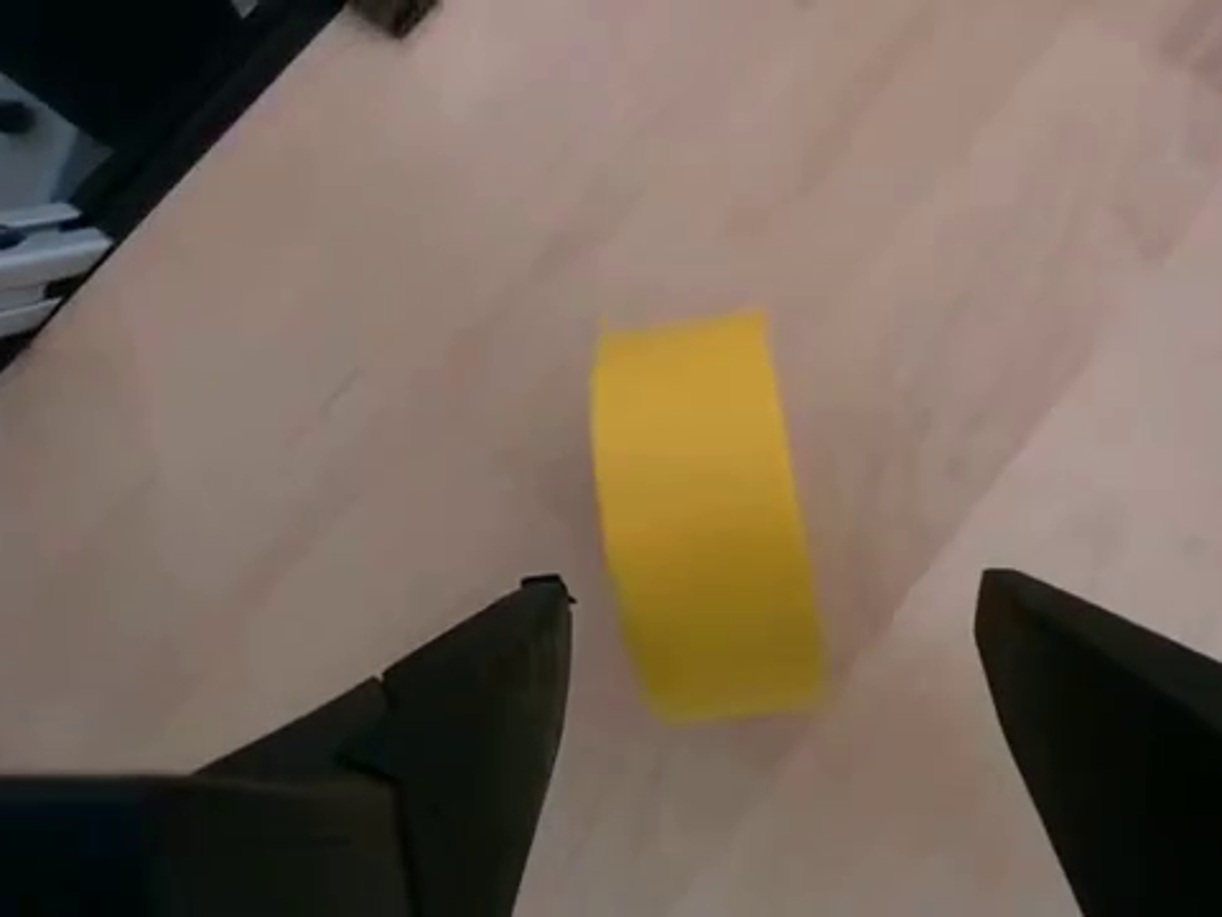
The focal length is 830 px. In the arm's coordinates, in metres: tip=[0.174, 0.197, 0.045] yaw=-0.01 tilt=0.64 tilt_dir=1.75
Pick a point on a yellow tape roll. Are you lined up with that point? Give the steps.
Yellow tape roll: pixel (703, 510)
Spot straight below the gripper: (773, 603)
Error right in the image ≈ -0.008 m
Error up in the image ≈ 0.010 m
Image right, in the arm's axes = (cos(yaw), sin(yaw)) = (cos(-0.01), sin(-0.01)) = (1.000, -0.010)
Image up, in the arm's axes = (-sin(yaw), cos(yaw)) = (0.010, 1.000)
Move = error right × image right + error up × image up = -0.008 × (1.000, -0.010) + 0.010 × (0.010, 1.000) = (-0.008, 0.010) m
Goal = tip + move = (0.174, 0.197) + (-0.008, 0.010) = (0.166, 0.207) m
Distance to move = √((-0.008)² + 0.010²) = 0.013 m
Lined up (within 0.02 m)? 0.013 < 0.02, so yes
